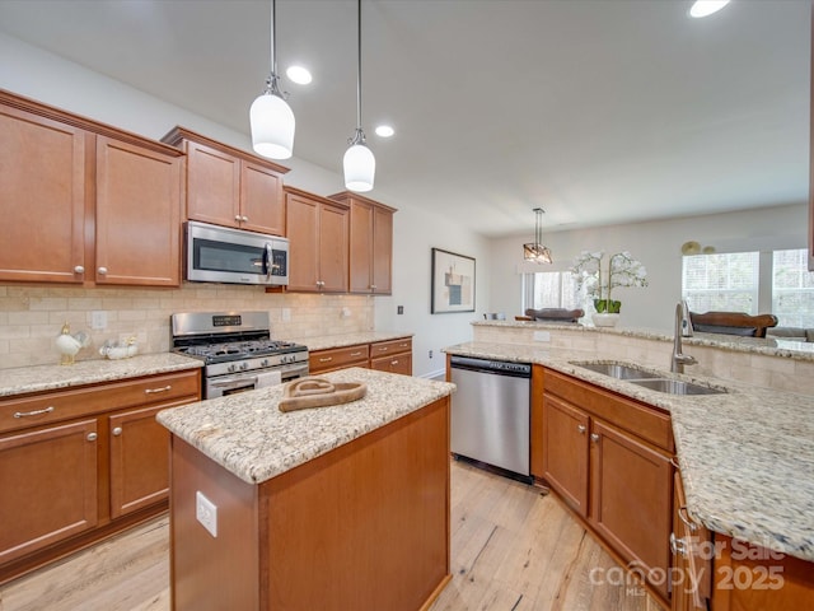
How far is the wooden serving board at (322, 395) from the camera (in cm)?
121.8
